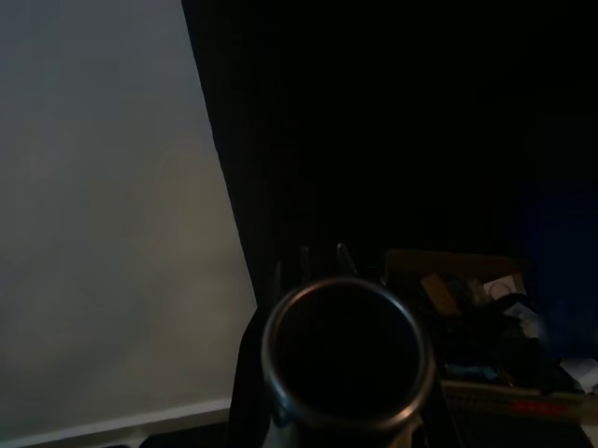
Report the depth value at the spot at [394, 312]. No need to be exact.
6cm
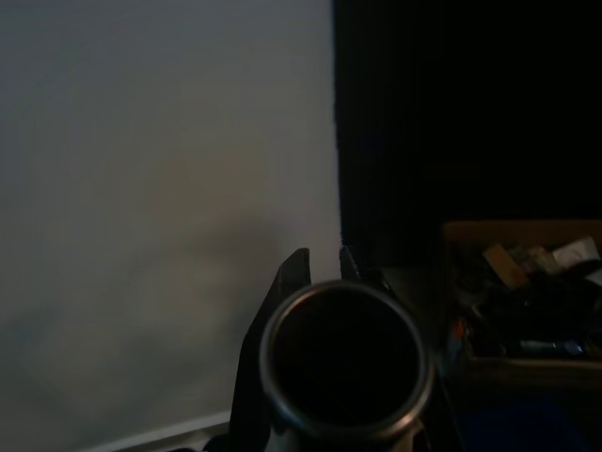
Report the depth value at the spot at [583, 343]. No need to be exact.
54cm
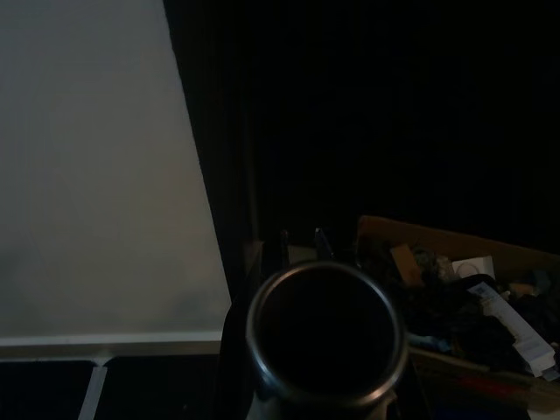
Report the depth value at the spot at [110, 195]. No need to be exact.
42cm
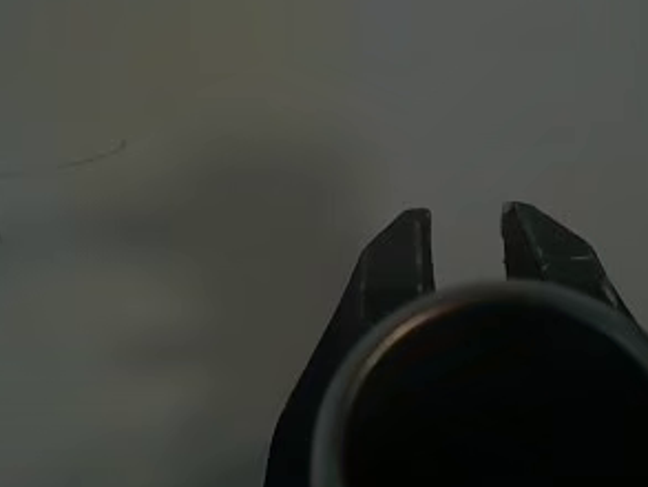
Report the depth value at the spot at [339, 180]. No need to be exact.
28cm
